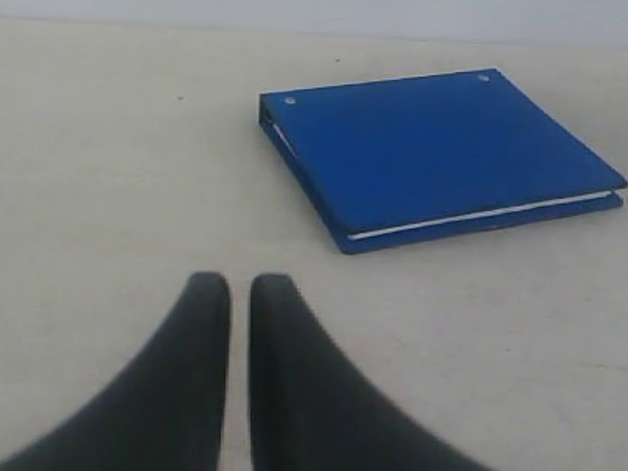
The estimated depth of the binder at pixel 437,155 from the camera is 489 mm.
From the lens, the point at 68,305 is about 384 mm away.
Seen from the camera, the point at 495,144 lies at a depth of 504 mm.
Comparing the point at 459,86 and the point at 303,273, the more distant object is the point at 459,86.
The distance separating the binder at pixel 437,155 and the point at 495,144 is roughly 42 mm.
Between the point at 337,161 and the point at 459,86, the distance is 142 mm.
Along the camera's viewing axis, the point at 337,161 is 478 mm out.
